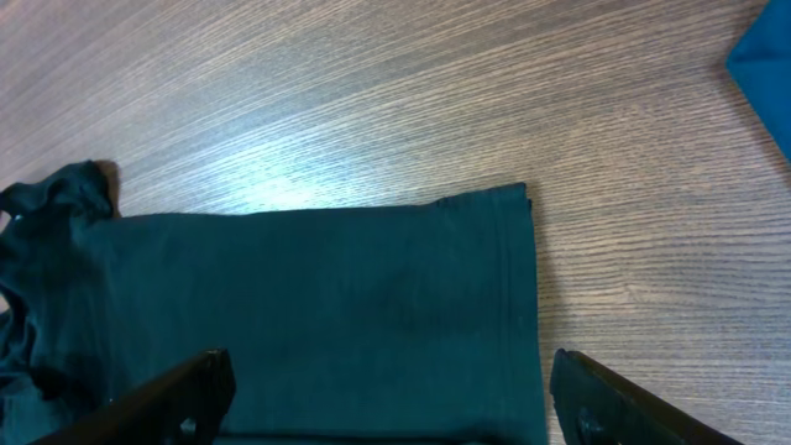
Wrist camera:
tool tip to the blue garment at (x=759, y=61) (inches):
7.8
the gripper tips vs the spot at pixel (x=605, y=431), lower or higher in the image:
higher
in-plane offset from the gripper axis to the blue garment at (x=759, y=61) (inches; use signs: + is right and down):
6.0, -2.5
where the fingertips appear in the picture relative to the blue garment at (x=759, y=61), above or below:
below
